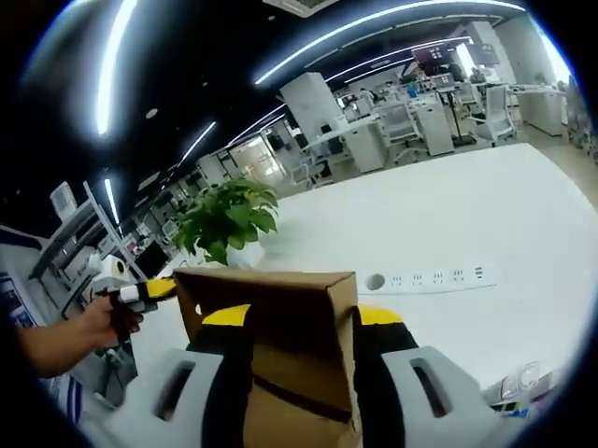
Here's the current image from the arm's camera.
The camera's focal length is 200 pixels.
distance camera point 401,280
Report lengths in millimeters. approximately 333 millimeters
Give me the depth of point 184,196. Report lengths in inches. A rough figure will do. approximately 227 inches
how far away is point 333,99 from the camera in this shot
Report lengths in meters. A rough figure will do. approximately 4.89 meters
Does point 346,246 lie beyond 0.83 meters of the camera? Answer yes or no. no
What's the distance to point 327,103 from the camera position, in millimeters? approximately 4767 millimeters
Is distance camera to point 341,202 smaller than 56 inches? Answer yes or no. yes
